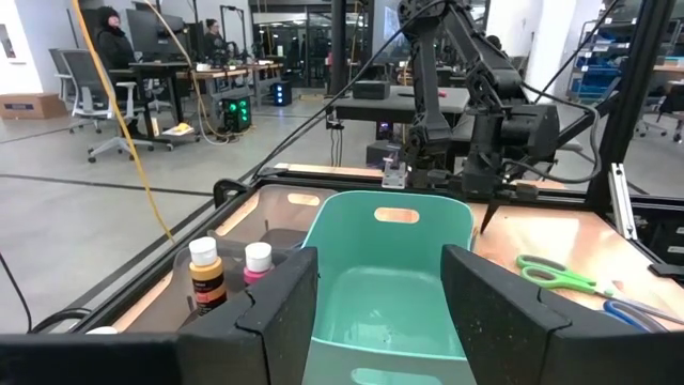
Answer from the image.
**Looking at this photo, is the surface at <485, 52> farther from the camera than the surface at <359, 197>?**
yes

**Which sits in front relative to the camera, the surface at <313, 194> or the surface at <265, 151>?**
the surface at <313, 194>

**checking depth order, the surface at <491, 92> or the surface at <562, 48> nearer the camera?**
the surface at <491, 92>

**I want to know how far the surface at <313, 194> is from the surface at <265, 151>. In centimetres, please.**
340.7 cm

